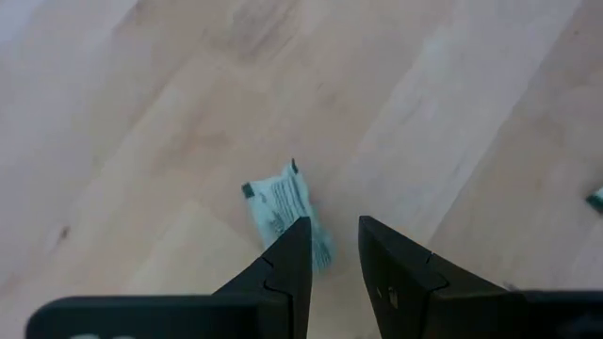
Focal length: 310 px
estimated depth of the packet at pixel (286, 212) = 0.122 m.
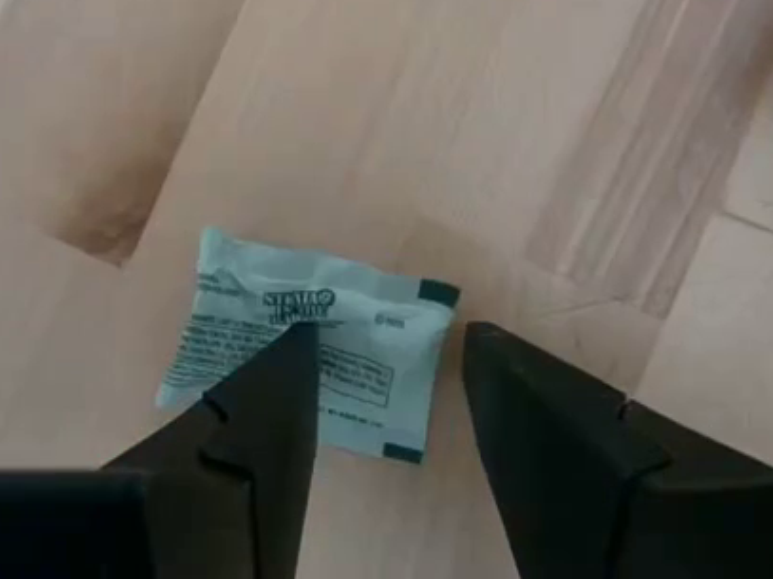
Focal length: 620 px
estimated depth of the packet at pixel (350, 323) = 0.107 m.
